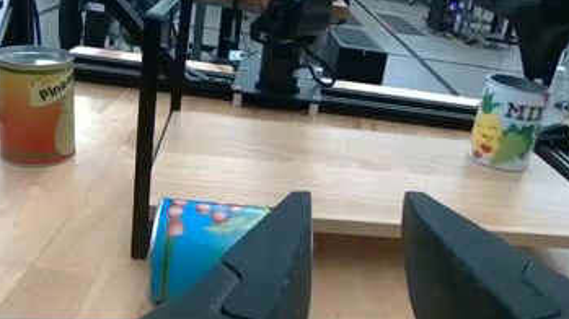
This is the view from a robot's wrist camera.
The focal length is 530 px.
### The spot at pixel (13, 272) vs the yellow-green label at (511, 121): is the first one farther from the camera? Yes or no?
No.

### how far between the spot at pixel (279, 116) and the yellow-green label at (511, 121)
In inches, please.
They're about 12.2 in apart.

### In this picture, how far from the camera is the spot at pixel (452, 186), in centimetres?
The spot at pixel (452, 186) sits about 48.1 cm away.

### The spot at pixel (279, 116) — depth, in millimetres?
I'd say 717 mm.

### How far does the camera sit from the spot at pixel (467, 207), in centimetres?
About 44.6 cm.

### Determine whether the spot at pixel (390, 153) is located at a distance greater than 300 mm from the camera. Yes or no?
Yes.

